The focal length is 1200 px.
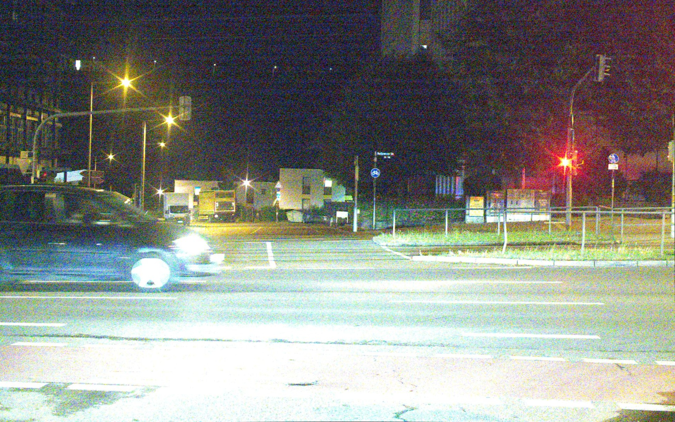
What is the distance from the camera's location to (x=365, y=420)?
8354 millimetres

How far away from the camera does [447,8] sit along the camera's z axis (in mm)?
74402

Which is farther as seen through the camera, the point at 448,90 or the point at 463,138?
the point at 448,90

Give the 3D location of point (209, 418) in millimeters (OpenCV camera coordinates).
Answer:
(-873, 1460, 8351)

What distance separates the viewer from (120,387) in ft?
31.3

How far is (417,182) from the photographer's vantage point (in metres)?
72.1

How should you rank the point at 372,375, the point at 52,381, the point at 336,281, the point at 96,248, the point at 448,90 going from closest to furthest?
the point at 52,381
the point at 372,375
the point at 96,248
the point at 336,281
the point at 448,90

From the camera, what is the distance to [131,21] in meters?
27.9

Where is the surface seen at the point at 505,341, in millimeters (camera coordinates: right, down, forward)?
(1851, 1455, 13105)

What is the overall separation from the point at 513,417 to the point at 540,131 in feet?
143

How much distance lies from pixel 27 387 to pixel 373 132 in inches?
1960

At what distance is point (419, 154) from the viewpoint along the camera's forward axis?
5813cm

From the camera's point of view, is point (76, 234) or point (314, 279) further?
point (314, 279)

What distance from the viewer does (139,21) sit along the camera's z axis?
27.7m

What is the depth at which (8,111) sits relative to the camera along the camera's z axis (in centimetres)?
6674

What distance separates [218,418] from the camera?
838 cm

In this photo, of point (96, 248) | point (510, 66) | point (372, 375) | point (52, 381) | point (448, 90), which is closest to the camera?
point (52, 381)

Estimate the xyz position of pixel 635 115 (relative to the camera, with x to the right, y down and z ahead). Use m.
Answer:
(13.49, -4.06, 54.06)

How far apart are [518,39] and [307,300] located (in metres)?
38.8

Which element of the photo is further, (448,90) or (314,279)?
(448,90)

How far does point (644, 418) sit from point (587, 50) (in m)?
45.4

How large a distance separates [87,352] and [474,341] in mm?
4227

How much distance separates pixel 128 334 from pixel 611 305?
7.24 meters
